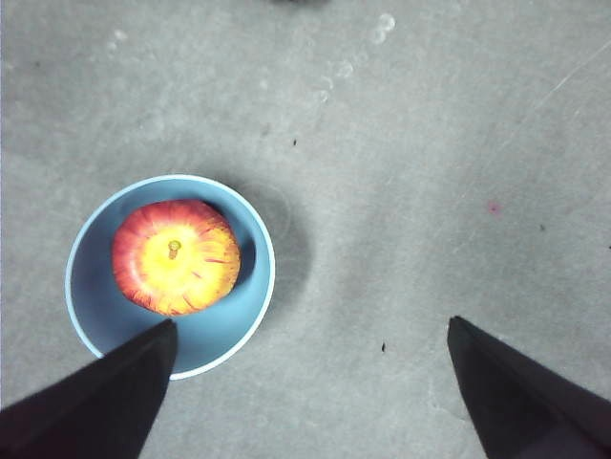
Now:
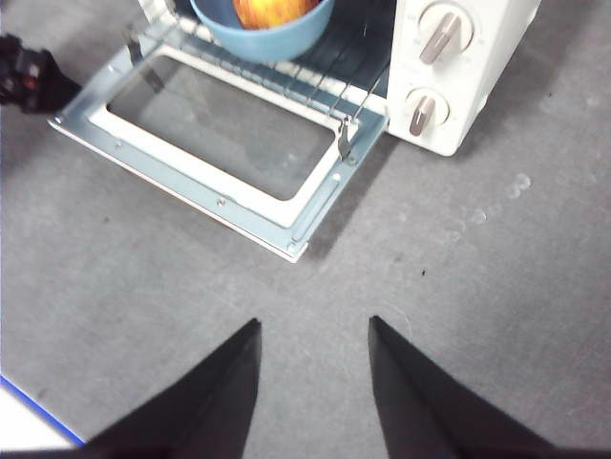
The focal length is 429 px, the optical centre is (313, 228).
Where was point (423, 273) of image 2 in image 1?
[294, 142]
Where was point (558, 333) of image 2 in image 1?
[436, 176]
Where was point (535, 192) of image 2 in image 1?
[400, 33]
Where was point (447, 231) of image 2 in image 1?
[314, 92]
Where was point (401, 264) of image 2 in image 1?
[269, 137]
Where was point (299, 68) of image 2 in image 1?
out of view
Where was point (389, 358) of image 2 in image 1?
on the gripper
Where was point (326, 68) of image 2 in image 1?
out of view
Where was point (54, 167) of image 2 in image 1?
out of view
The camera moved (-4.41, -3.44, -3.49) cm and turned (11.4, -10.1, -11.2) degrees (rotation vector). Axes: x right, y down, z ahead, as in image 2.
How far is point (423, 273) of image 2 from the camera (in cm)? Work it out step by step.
Match in image 1: (294, 142)
Lens distortion: small
Without the rotation = (294, 142) rotated by (-11.4, 10.1, 11.2) degrees = (378, 233)
Parallax in x = 378 - 423 = -45 px
Pixels from centre = 378 - 313 = 65 px
Depth = (focal length * move right - pixels from centre * move ahead) / parallax = (429 * (-4.41) - 65 * (-3.49)) / (-45) = (-1891.89 - (-226.85)) / (-45) = -1665.04 / (-45) = 37.0 cm
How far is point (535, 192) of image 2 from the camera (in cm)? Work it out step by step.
Match in image 1: (400, 33)
Lens distortion: small
Without the rotation = (400, 33) rotated by (-11.4, 10.1, 11.2) degrees = (502, 147)
Parallax in y = 147 - 192 = -45 px
Pixels from centre = 147 - 228 = -81 px
Depth = (focal length * move down - pixels from centre * move ahead) / parallax = (429 * (-3.44) - (-81) * (-3.49)) / (-45) = (-1475.76 - 282.69) / (-45) = -1758.45 / (-45) = 39.1 cm
